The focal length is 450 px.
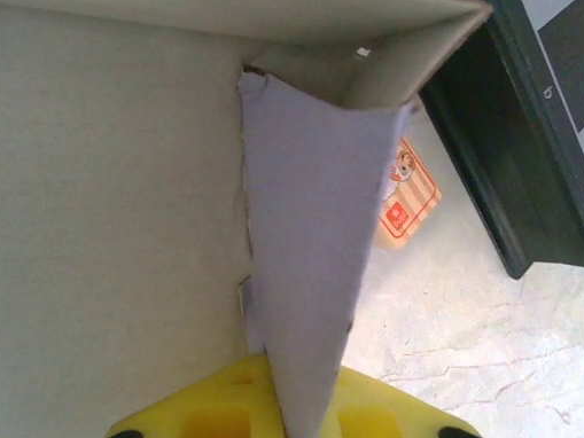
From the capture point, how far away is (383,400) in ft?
0.24

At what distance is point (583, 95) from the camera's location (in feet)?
0.53

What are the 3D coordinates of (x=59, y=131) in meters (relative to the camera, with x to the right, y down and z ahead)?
(-0.063, -0.024, 0.119)

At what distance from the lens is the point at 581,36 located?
15.9cm

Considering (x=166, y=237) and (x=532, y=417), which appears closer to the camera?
(x=166, y=237)

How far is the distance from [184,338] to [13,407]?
0.155 ft

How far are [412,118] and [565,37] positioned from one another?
2.23 inches

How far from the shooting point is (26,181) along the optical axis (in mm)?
116

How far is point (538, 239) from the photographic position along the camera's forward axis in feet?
0.60

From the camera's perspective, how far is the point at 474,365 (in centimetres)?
19.6

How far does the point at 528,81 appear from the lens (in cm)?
14.7

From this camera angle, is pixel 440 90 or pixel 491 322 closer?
pixel 440 90

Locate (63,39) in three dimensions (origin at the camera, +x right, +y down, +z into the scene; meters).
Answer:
(-0.062, -0.049, 0.119)

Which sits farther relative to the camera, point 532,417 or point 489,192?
point 532,417

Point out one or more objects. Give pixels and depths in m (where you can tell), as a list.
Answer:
- off-white reverse (320, 187)
- small striped card pack (410, 201): 0.158 m

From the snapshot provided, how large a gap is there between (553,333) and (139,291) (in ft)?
0.65

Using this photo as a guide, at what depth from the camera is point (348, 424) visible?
0.237ft
